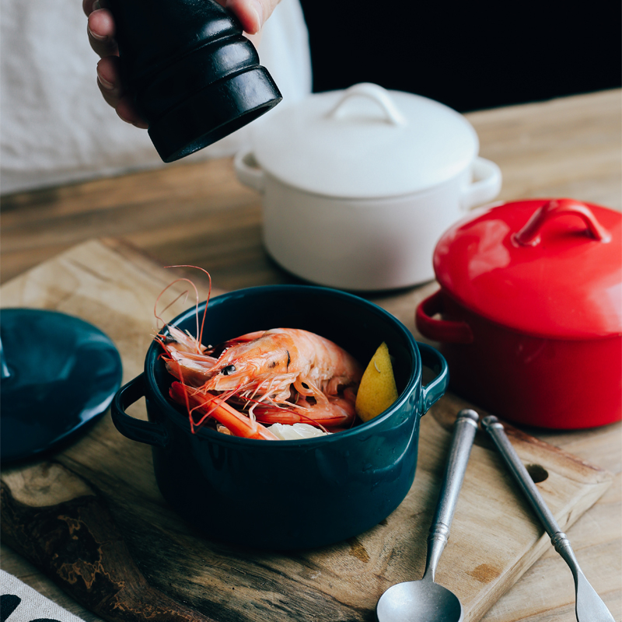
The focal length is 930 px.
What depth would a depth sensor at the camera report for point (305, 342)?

Roughly 48.3 cm from the viewpoint.

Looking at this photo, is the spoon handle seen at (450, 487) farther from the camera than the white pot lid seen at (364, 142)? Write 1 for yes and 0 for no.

0

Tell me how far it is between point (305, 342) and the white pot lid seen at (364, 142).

Best guess: 16.9 cm.

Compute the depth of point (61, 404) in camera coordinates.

The camera is 51.6 cm from point (61, 404).

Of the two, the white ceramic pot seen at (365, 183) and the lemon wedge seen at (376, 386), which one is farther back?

Probably the white ceramic pot.

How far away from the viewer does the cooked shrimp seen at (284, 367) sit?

Close to 47.8 cm.

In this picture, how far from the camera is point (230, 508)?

It's 42.7 cm away.

